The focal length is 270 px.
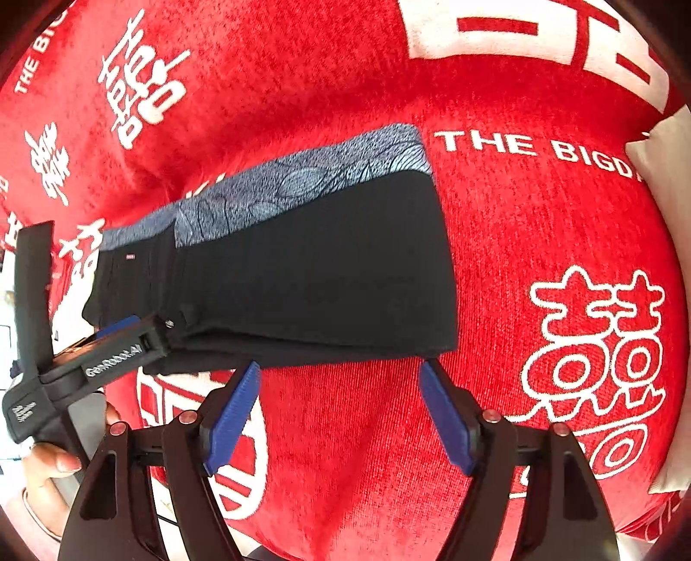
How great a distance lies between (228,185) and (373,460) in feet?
0.820

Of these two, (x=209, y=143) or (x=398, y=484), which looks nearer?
(x=398, y=484)

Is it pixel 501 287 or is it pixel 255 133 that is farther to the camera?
pixel 255 133

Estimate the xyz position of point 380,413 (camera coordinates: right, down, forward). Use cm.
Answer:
(2.5, 7.9, 16.2)

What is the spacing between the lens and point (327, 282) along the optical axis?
174mm

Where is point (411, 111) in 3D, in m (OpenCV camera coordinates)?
(0.066, -0.174, 0.204)

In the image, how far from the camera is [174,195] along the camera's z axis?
340 millimetres

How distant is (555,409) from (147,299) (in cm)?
41.1

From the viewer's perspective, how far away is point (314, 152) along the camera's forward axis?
187 mm

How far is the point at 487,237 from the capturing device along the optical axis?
166mm

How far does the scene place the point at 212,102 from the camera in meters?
0.188

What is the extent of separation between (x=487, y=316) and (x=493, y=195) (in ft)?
0.308

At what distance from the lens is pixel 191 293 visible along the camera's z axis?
21.8 cm

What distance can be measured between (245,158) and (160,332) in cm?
22.8

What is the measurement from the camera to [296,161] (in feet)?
0.623

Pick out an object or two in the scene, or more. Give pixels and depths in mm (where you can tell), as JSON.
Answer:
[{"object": "blanket", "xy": [496, 258], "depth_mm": 161}, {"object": "pale cushion", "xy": [665, 181]}]

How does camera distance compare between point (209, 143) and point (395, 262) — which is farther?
point (209, 143)

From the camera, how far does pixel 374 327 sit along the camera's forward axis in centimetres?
16.1
